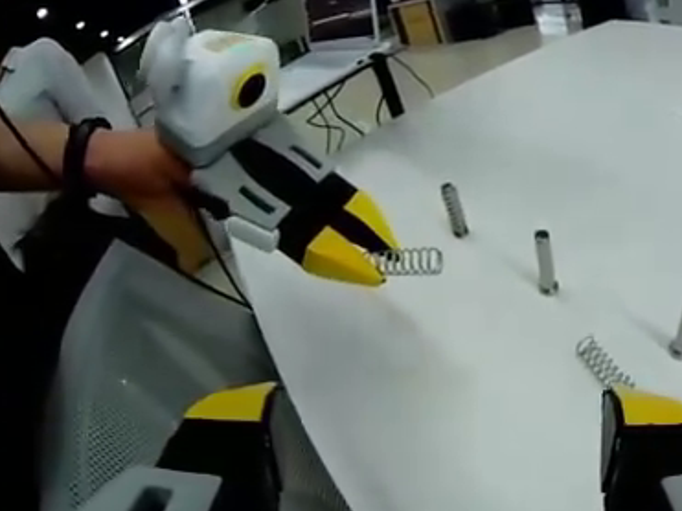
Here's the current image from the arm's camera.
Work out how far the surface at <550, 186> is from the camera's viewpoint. approx. 14.5 in
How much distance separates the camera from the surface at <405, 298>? approx. 13.4 in
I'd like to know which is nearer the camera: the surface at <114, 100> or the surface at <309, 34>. the surface at <309, 34>
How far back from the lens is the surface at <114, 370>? approx. 10.1 in
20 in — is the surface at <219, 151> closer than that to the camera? yes
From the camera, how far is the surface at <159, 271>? approx. 14.0 in
